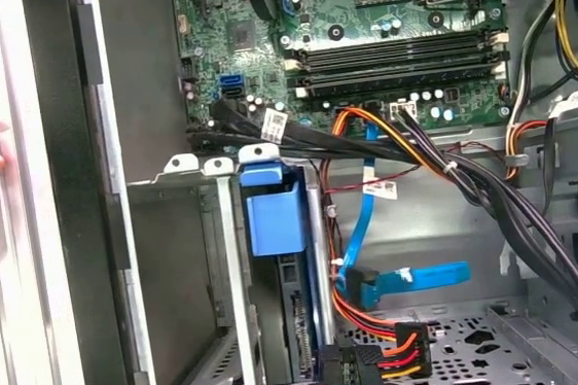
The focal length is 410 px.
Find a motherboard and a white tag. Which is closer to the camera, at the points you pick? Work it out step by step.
Motherboard: pixel (304, 37), depth ≈ 30.4 cm
White tag: pixel (574, 102), depth ≈ 22.7 cm
Comparison: 22.7 < 30.4
Answer: white tag
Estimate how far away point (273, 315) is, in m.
0.184
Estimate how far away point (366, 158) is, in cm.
26.1
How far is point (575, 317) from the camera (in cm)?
20.4
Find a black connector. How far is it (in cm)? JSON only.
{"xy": [404, 330], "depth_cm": 19.3}
